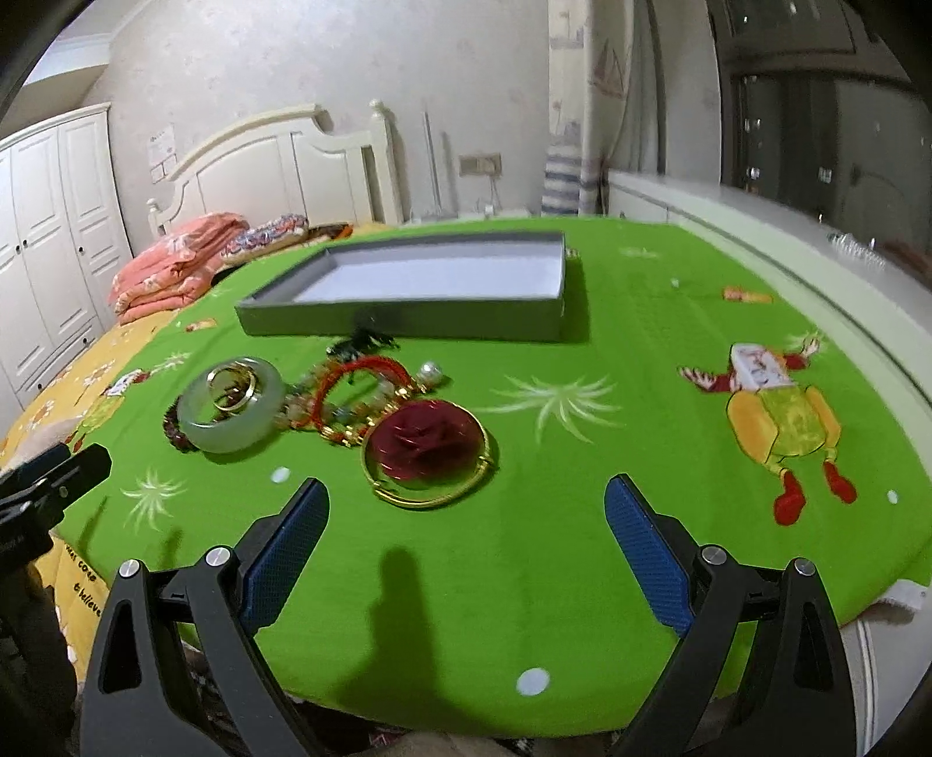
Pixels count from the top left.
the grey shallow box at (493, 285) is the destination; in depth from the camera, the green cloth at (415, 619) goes farther
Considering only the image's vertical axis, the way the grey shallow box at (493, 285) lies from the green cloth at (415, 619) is up.
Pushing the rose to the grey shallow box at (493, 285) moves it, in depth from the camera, farther
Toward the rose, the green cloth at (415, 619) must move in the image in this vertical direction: up.
